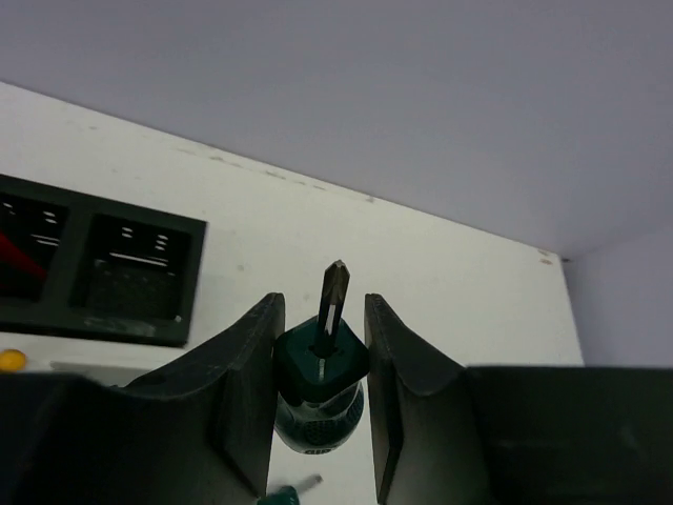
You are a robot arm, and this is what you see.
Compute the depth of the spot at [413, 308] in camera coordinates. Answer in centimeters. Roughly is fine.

59

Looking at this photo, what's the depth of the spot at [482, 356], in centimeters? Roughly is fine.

62

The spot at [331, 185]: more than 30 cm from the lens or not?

yes

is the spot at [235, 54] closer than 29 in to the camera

yes

